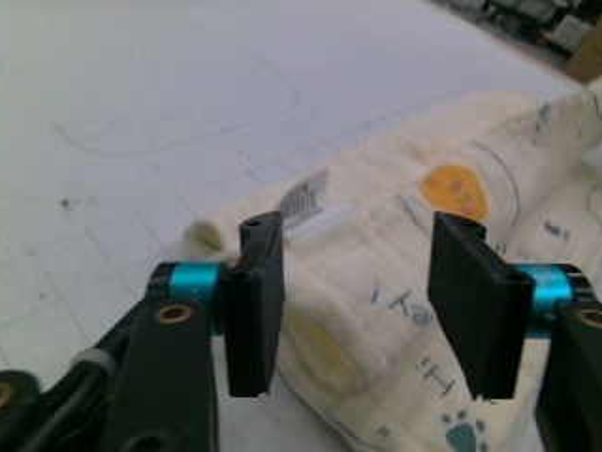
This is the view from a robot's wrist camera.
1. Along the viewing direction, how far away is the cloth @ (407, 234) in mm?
163 mm
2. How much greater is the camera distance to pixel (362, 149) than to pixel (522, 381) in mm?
74 mm
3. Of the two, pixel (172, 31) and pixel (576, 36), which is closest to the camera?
Pixel (172, 31)
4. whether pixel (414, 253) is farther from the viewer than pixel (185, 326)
Yes
